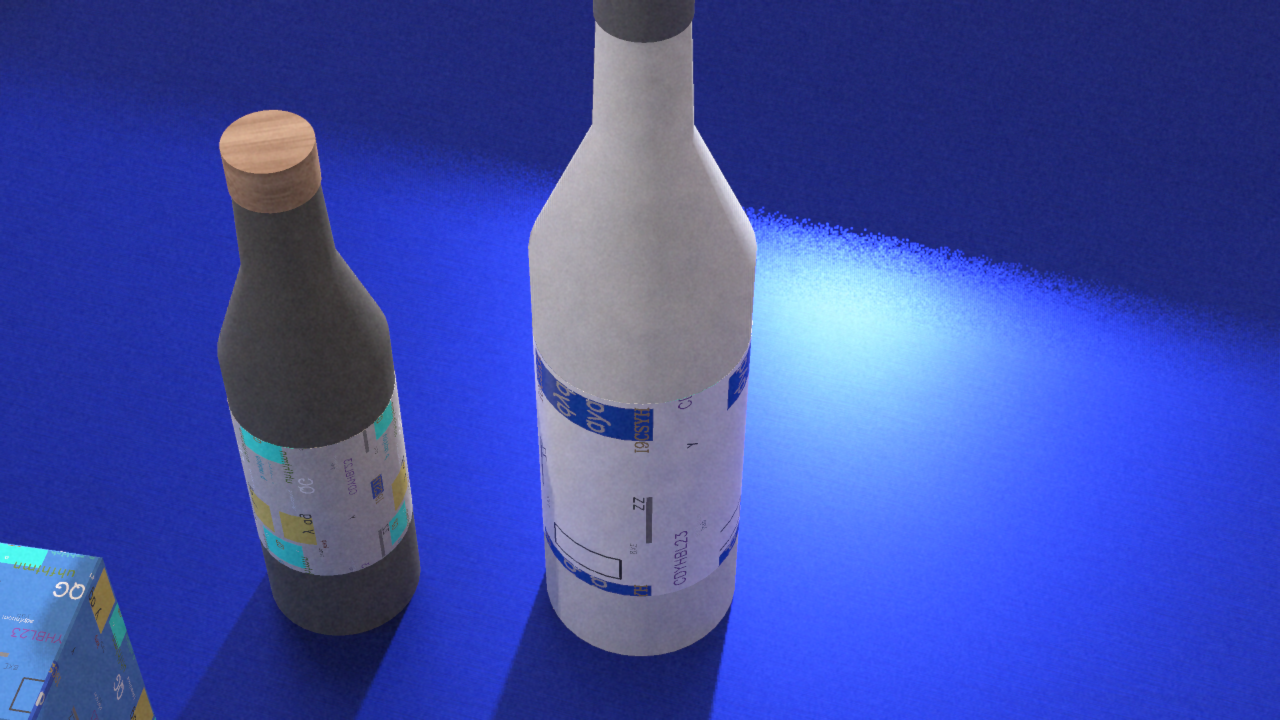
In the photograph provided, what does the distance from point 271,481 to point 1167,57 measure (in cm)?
54.1

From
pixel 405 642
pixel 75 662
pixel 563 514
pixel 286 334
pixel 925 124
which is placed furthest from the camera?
pixel 925 124

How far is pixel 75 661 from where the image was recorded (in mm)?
603

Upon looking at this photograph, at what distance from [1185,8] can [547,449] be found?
0.509m

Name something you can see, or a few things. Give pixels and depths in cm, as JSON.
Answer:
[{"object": "bottle", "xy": [642, 351], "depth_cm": 64.5}]

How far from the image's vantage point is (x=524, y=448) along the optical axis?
845 mm

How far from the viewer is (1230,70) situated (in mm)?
1013

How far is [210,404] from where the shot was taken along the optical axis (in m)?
0.861

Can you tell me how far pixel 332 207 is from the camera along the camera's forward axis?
0.944 m

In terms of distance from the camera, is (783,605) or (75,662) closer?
(75,662)

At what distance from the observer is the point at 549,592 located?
790 millimetres

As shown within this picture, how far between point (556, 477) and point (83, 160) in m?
0.371

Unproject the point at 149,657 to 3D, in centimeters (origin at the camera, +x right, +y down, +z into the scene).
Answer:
(-19.0, 11.5, 77.5)

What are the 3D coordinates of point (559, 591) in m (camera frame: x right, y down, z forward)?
(-0.031, 0.090, 0.773)

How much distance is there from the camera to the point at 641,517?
2.329 feet

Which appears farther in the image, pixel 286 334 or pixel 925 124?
pixel 925 124

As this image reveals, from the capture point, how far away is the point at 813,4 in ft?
3.438

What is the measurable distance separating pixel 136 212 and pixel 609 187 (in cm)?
39.4
